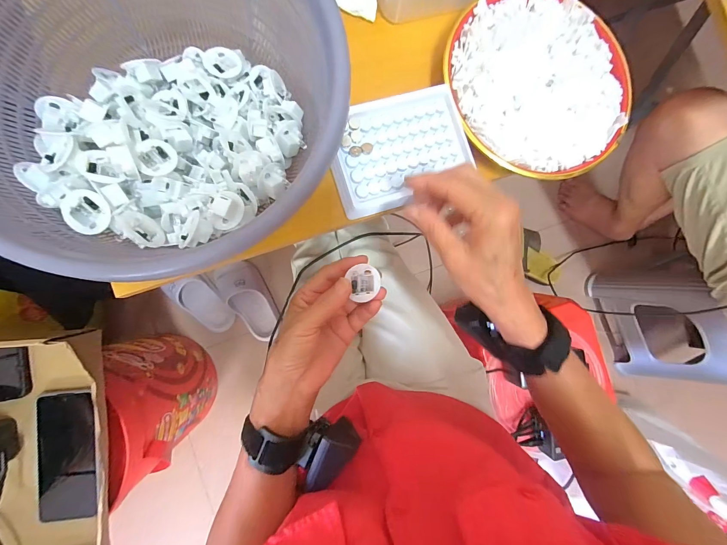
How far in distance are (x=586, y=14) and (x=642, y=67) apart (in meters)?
0.720

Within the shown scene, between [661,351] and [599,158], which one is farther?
[661,351]

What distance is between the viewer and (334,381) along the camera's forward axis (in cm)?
43.7

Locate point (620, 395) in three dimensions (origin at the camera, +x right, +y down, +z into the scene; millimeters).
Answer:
(788, 376, 935)

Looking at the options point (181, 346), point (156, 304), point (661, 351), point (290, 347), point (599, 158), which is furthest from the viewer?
point (661, 351)

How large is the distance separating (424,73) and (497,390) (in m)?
0.544

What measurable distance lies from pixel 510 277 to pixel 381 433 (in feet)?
0.681

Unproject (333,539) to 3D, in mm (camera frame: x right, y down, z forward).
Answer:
(-20, 180, 206)

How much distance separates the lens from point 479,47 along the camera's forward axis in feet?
1.085

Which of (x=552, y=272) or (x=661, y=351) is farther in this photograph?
(x=661, y=351)

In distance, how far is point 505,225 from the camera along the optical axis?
21.7 centimetres

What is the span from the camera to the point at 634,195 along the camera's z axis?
659 millimetres

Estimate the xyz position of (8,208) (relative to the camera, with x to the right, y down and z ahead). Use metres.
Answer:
(-0.245, -0.044, 0.211)

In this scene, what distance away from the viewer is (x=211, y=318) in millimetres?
750

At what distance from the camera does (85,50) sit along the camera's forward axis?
0.922 feet

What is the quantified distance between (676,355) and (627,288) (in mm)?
418

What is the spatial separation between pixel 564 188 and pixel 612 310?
0.379 m

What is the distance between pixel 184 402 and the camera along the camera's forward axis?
58.8 cm

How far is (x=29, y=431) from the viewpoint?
40.8cm

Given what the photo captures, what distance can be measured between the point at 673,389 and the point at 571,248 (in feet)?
4.099

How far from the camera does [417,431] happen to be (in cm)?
30.7

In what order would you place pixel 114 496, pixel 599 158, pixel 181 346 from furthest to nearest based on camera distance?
pixel 181 346, pixel 114 496, pixel 599 158
